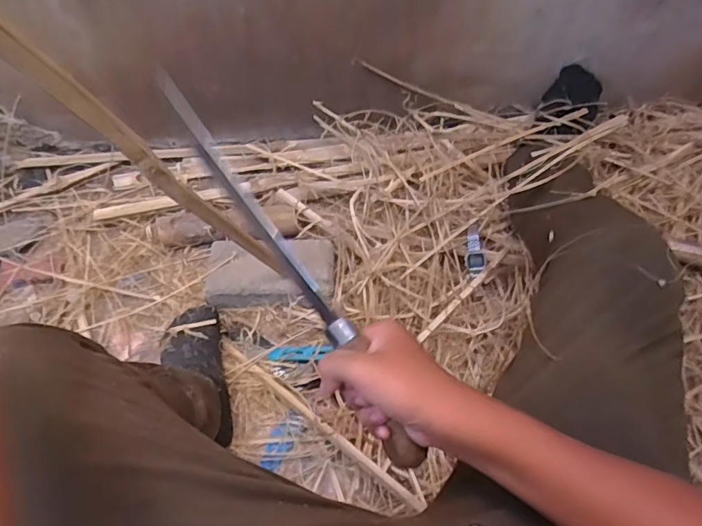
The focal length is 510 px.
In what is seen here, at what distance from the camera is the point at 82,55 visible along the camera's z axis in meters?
0.841

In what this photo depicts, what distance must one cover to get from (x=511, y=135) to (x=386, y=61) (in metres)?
0.247

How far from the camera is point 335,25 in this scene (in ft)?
2.703

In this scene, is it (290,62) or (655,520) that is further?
(290,62)

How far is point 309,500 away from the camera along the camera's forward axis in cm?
41.1

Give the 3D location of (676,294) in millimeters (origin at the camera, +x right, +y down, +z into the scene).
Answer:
(316, 31, 498)

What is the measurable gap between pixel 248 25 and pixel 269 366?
53.6 centimetres

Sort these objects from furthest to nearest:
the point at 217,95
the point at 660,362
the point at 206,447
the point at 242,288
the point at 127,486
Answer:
the point at 217,95 → the point at 242,288 → the point at 660,362 → the point at 206,447 → the point at 127,486

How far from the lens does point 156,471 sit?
33.6 cm

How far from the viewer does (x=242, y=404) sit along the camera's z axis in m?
0.788

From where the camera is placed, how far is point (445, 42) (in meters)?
0.845

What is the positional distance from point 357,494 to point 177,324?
373 millimetres

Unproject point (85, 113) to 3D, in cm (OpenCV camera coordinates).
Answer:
(-19.0, -10.7, 36.7)

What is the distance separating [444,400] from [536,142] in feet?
2.023

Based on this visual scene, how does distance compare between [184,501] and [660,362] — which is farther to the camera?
[660,362]

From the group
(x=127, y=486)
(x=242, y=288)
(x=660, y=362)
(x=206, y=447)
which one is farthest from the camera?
(x=242, y=288)

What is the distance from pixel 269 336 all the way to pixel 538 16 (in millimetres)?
659

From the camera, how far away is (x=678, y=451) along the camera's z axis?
438mm

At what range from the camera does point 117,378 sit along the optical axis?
388mm

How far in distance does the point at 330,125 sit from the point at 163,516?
0.756 m

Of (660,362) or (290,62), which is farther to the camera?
(290,62)

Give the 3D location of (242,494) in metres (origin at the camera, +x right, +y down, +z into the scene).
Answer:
(-0.077, 0.165, 0.365)

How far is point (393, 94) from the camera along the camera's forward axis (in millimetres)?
905
